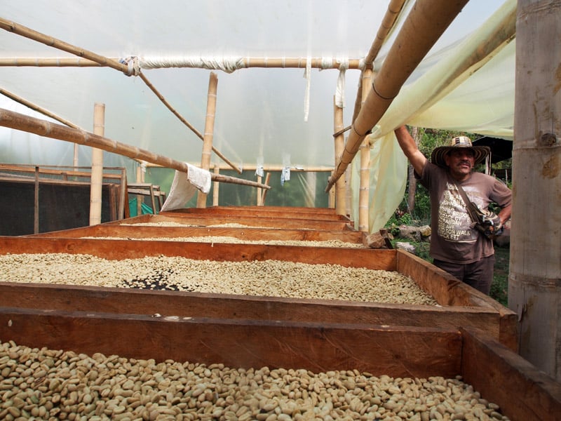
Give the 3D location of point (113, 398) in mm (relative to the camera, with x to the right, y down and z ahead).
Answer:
(-440, 493, 877)

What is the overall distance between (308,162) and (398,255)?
32.3 ft

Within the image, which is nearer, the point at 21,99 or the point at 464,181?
the point at 464,181

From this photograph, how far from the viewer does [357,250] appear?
2205mm

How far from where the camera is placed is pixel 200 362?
1.00 m

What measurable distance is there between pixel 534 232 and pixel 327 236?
7.31 feet

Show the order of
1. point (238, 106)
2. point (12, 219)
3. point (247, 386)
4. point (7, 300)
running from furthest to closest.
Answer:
point (238, 106)
point (12, 219)
point (7, 300)
point (247, 386)

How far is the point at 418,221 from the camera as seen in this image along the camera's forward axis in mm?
9656

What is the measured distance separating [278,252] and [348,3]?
3.62 meters

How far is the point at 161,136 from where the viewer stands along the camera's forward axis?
9398mm

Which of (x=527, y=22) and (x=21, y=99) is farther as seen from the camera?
(x=21, y=99)

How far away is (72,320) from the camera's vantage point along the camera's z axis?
1.00m

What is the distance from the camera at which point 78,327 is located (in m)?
1.01

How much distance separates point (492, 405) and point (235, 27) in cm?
511

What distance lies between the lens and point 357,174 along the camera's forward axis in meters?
6.36

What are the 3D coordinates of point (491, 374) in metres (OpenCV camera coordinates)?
(0.53, 0.41, 0.84)

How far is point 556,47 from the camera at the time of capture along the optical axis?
2.96 feet

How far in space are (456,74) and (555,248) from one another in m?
1.39

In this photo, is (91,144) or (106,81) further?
(106,81)

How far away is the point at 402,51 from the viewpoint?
1313mm

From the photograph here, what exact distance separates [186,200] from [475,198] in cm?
409

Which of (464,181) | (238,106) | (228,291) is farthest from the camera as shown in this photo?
(238,106)

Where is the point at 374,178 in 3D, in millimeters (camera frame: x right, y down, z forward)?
(1429, -487, 5094)
